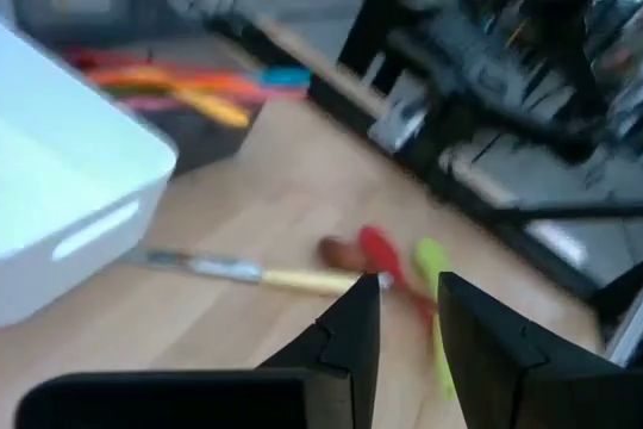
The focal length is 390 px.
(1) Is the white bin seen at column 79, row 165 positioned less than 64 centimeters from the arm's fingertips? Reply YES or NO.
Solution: YES.
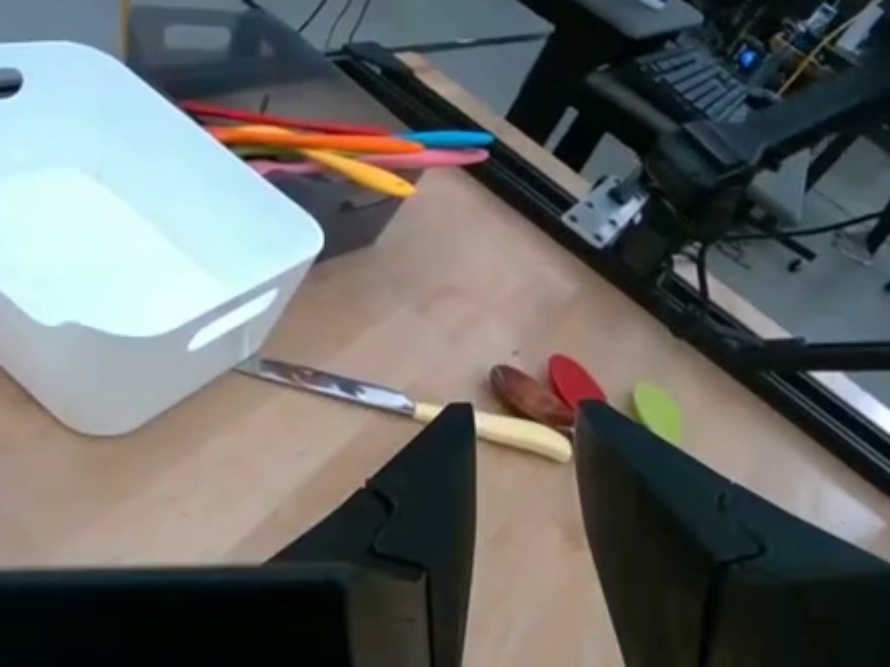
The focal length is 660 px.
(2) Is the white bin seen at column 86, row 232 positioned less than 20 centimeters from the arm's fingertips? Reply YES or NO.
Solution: NO.
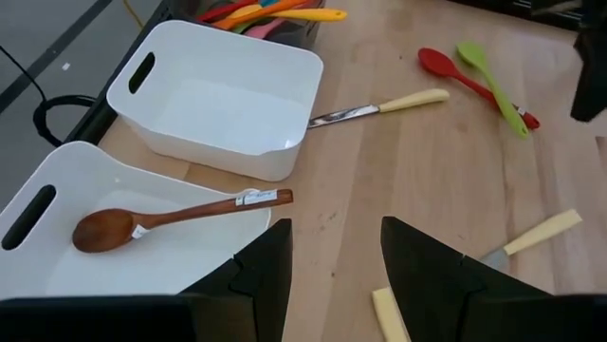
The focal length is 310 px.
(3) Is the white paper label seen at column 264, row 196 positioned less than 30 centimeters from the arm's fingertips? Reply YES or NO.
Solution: YES.
